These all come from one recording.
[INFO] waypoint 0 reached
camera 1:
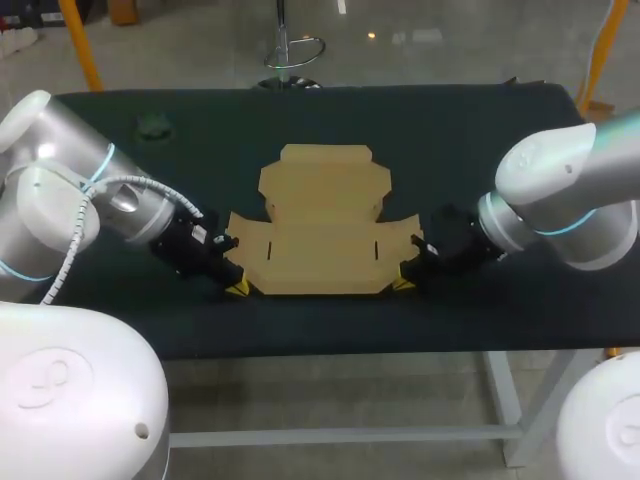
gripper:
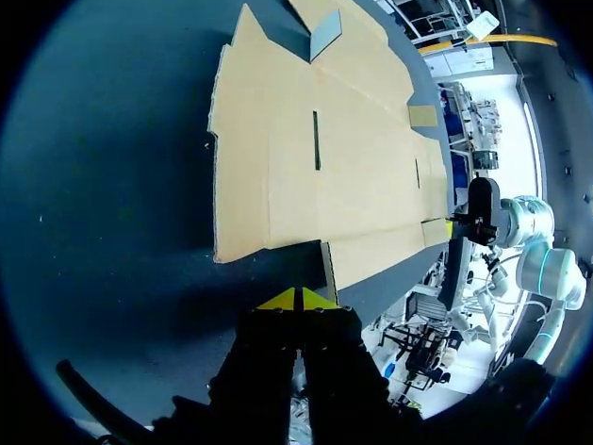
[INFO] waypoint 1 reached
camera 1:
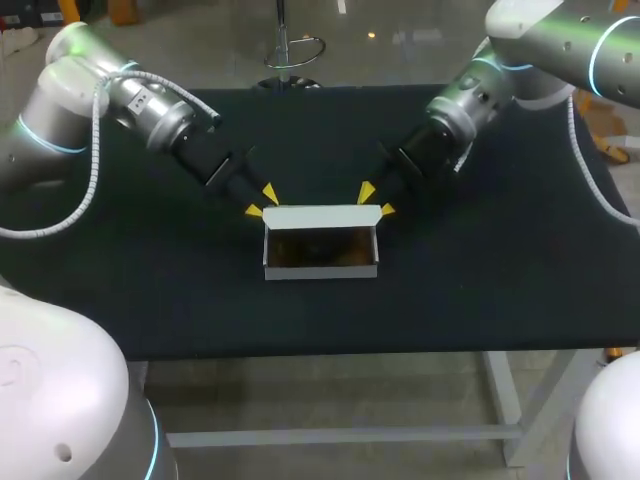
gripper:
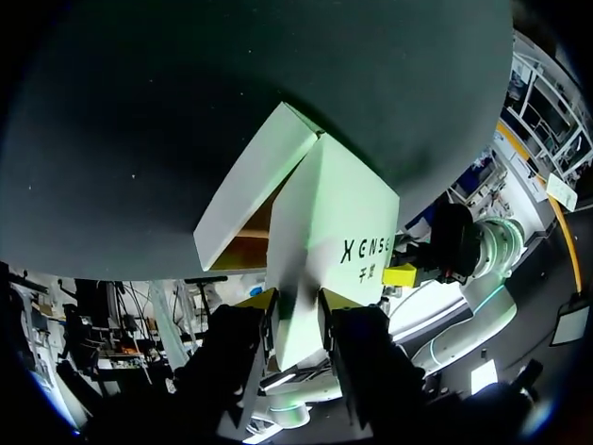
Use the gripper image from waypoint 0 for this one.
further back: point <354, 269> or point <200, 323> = Point <354, 269>
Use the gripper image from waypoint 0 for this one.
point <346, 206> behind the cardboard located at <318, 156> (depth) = 2.0 centimeters
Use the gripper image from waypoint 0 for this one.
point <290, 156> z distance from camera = 11.3 centimeters
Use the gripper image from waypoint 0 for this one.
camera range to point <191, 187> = 8.3 centimeters
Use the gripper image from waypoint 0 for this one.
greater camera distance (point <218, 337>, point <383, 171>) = Point <383, 171>
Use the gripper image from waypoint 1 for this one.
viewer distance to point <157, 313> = 74.1 centimeters
